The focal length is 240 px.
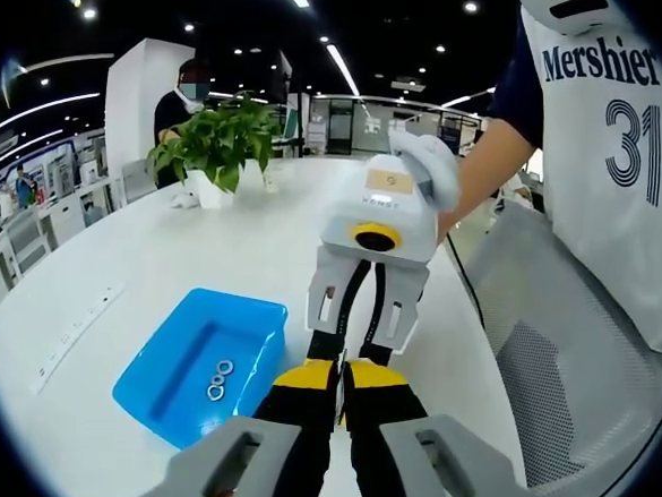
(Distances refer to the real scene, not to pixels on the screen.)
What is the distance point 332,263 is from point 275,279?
0.682 ft

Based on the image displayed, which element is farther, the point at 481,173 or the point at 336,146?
the point at 336,146

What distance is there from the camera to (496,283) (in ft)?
1.010

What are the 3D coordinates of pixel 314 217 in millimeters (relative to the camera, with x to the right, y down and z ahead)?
(-43, -77, 600)

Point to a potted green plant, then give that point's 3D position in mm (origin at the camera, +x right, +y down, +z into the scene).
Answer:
(215, 151), at (-300, -253, 532)

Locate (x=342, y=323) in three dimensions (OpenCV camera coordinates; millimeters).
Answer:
(8, 54, 166)

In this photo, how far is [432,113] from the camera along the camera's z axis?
496.5cm

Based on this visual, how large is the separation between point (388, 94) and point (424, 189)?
628.3 cm

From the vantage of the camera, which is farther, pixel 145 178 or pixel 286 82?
pixel 145 178

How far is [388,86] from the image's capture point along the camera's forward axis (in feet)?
15.391

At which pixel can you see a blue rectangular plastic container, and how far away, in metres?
[188,348], 0.219 metres

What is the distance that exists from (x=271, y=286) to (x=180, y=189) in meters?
0.905

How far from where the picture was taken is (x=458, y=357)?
22.9 cm

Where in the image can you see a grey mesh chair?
[560, 367]

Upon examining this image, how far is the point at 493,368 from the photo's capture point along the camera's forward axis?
8.05 inches

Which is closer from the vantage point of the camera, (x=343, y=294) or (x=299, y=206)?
(x=343, y=294)

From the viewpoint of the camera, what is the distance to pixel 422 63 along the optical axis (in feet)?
10.814

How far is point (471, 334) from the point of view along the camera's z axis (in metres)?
0.258

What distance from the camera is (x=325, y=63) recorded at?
383.2 centimetres

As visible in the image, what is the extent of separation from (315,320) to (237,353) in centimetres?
12.8
